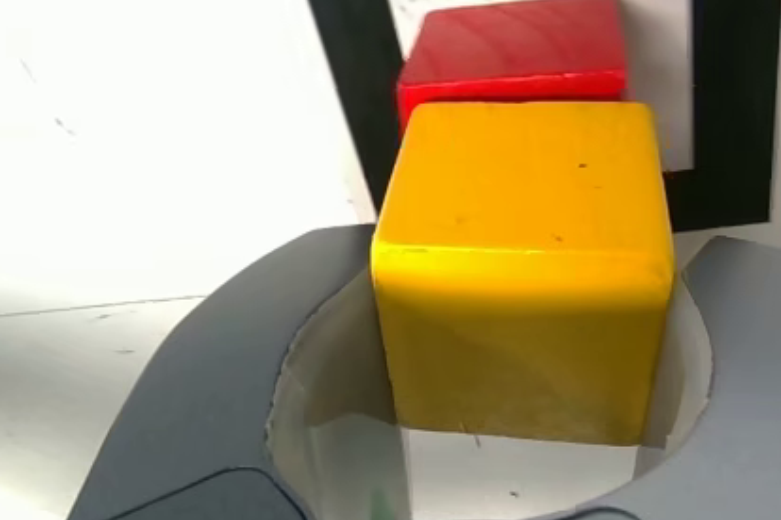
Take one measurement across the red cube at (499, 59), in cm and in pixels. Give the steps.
Physical span: about 4.2 cm
Endpoints: (400, 76), (627, 38)
Span in pixels = sqrt((627 - 400)^2 + (76 - 38)^2) = 230 px
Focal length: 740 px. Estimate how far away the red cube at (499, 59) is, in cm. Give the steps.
Distance from the camera = focal length * physical span / span in pixels = 740 * 4.2 / 230 = 13.5 cm
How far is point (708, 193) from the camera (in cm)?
17.7
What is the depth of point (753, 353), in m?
0.079
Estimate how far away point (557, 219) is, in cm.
9.9
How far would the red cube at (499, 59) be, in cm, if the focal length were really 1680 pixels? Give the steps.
Distance from the camera = focal length * physical span / span in pixels = 1680 * 4.2 / 230 = 30.7 cm
